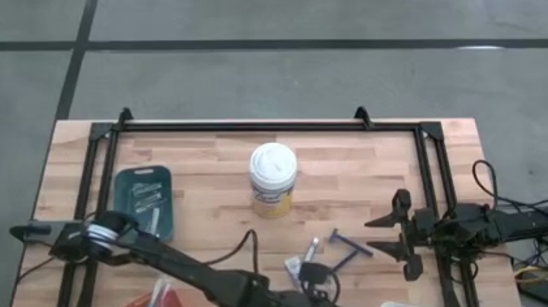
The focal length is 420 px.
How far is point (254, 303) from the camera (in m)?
0.722
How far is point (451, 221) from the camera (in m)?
0.825
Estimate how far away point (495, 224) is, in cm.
85.4
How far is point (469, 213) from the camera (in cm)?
78.6
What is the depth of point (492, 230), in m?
0.847
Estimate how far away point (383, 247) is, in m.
0.862
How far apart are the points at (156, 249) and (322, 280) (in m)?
0.319
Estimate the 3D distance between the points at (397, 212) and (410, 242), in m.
0.067
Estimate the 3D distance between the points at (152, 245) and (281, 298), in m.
0.232
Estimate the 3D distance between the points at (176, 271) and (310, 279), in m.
0.263
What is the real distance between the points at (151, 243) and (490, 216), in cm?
62.6
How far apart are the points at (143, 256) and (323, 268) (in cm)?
33.9
